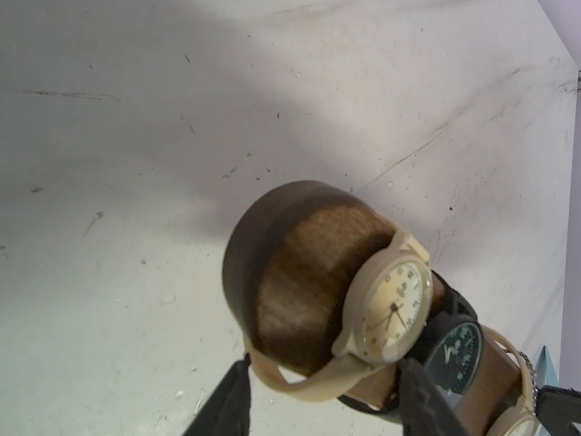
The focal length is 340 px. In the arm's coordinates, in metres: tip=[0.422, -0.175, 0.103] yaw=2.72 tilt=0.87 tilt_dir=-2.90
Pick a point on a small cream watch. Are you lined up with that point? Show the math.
Small cream watch: at (386, 307)
Spot straight below the gripper: (208, 310)
Offset right in the image ~ 0.007 m
Offset up in the image ~ 0.021 m
Image right, in the arm's axes = (cos(yaw), sin(yaw)) = (cos(2.72), sin(2.72)) = (-0.912, 0.409)
Image up, in the arm's axes = (-sin(yaw), cos(yaw)) = (-0.409, -0.912)
Move = offset right * image right + offset up * image up = 0.007 * (-0.912, 0.409) + 0.021 * (-0.409, -0.912) = (-0.015, -0.016) m
New position = tip + move = (0.422, -0.175) + (-0.015, -0.016) = (0.407, -0.191) m
Distance to move = sqrt((-0.015)**2 + (-0.016)**2) = 0.022 m
Lined up (within 0.02 m)? 0.022 >= 0.02, so no
